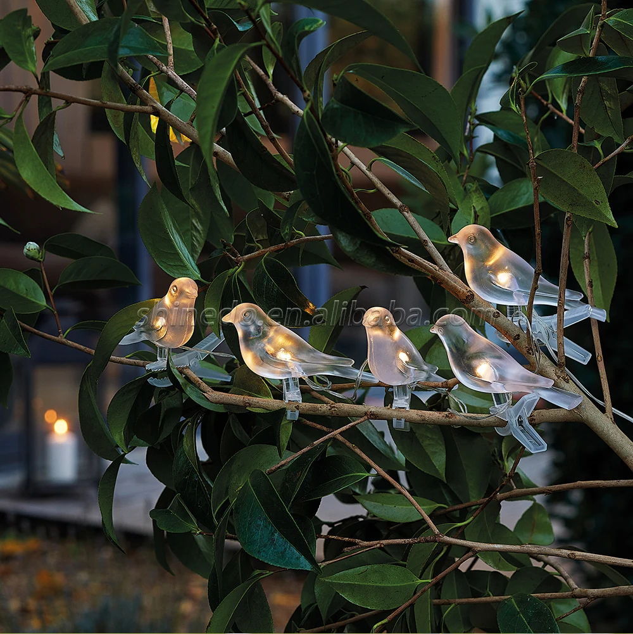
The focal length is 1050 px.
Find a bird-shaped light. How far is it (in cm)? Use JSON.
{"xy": [499, 377], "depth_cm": 58.2}
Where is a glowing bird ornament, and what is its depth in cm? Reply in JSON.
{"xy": [517, 286], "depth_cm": 62.2}
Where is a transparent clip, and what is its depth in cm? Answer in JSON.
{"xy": [519, 420], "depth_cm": 60.4}
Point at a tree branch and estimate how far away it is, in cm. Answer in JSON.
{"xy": [536, 209], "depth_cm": 58.2}
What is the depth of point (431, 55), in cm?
301.8
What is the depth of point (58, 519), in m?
2.48
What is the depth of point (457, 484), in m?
0.75
